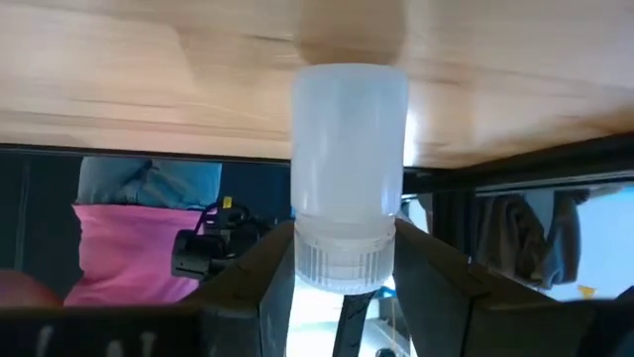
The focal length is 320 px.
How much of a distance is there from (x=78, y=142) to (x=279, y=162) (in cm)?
15.0

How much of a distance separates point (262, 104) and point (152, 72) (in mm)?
44

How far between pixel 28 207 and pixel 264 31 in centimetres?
228.1

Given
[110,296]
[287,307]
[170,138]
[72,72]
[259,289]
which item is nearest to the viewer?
[259,289]

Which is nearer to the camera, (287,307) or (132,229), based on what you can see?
(287,307)

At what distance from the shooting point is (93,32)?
0.269 feet

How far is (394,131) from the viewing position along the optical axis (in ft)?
0.298

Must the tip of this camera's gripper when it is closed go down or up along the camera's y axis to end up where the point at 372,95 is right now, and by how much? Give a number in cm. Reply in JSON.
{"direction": "up", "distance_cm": 4.0}

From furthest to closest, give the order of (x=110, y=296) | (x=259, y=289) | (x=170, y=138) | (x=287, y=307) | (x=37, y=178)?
(x=37, y=178) → (x=110, y=296) → (x=170, y=138) → (x=287, y=307) → (x=259, y=289)

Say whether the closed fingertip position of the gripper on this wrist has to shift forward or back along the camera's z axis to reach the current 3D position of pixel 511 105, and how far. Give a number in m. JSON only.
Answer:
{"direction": "forward", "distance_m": 0.020}

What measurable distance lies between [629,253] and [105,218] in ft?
5.531

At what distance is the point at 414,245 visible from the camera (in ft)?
0.282

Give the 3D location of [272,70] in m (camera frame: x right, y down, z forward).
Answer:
(-0.014, -0.034, 0.103)

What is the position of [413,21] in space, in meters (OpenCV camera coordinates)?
(0.023, -0.036, 0.075)

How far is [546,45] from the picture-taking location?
0.084 m

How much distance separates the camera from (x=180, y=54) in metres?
0.093

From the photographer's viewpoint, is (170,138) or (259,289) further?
(170,138)

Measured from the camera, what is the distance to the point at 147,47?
0.294 ft

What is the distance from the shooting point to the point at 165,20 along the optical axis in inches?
3.01

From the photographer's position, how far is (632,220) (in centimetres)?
111.0

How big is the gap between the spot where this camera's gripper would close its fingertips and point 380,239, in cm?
1.7

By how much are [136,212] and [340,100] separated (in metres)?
0.920

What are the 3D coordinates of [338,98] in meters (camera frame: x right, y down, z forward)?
(0.006, -0.021, 0.086)

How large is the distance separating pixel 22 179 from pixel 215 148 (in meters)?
2.159

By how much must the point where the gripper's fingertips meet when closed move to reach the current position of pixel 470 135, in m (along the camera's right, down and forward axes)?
(0.076, -0.042, 0.071)

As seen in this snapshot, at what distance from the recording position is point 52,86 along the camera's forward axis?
0.121m

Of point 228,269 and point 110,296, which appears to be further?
point 110,296
